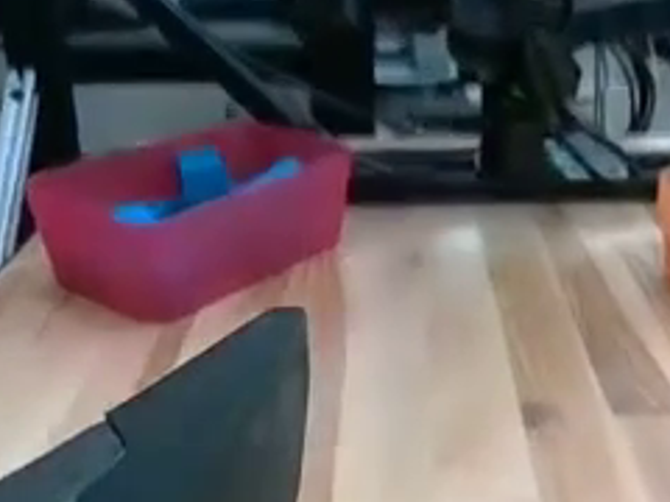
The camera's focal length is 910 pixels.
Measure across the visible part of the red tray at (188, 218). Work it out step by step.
Actual size ≈ 19.2 cm
Edges: (52, 258), (348, 184)
Size in pixels = sqrt((348 - 52)^2 + (258 - 184)^2) = 305 px
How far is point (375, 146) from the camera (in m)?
0.845
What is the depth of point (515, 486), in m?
0.387
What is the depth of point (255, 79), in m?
0.711
